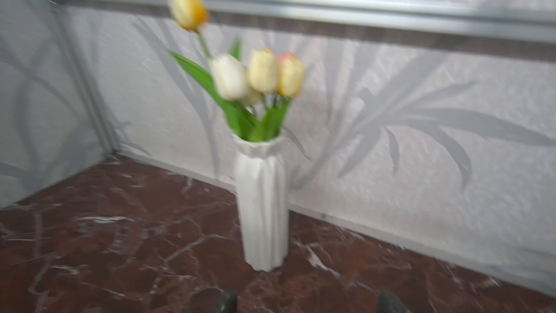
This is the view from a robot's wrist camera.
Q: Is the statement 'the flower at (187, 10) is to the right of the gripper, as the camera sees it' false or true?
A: False.
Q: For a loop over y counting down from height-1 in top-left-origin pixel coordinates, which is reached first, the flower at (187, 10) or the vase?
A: The vase.
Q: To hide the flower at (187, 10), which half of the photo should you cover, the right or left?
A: Left.
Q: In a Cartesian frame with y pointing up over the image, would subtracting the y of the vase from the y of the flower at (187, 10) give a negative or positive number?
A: Positive.
